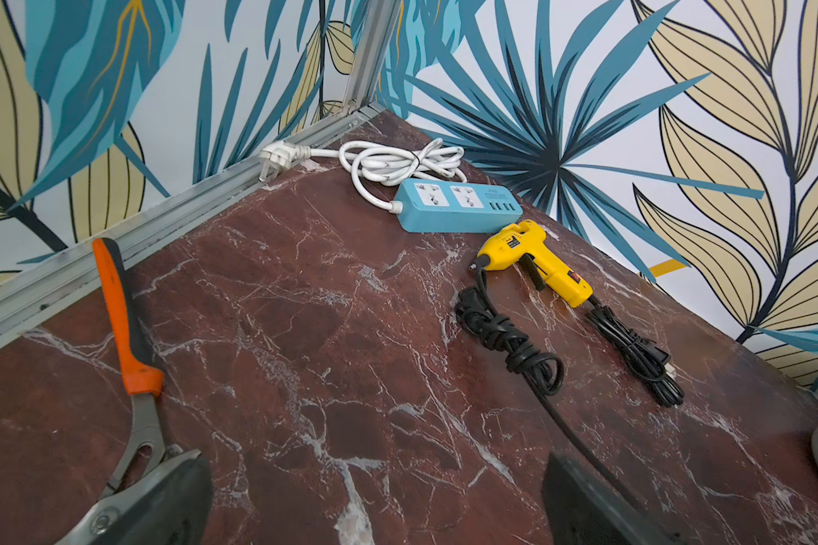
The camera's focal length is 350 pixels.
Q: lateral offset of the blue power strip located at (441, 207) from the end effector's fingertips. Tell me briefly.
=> It's 7.1 cm right.
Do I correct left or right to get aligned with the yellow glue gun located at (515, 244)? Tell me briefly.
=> I'd say right.
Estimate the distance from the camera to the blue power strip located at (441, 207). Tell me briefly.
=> Close to 38.0 cm.
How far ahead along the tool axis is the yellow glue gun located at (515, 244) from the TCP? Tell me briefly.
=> Around 29.7 cm to go.
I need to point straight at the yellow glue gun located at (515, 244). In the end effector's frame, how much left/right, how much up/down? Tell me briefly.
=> The gripper should go 15.3 cm right and 6.2 cm down.
